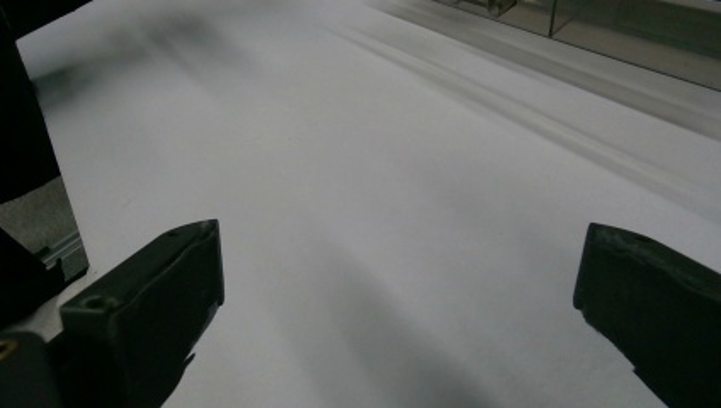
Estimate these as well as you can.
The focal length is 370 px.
How distant is the spot at x=531, y=286 from the spot at x=269, y=215 (cm)? Digits only.
12.8

Could you estimate how far the spot at x=630, y=92 is from the camera (cm)? Digits only.
17.8

How far away from the viewer does the spot at x=269, y=215 sit (cm)? Digits only.
19.4

Give me the depth of the spot at x=531, y=286. Use cm. Digits only.
14.0

Tell me how far it is between the spot at x=630, y=92 and the spot at x=621, y=335. Use cm. Digits only.
15.4

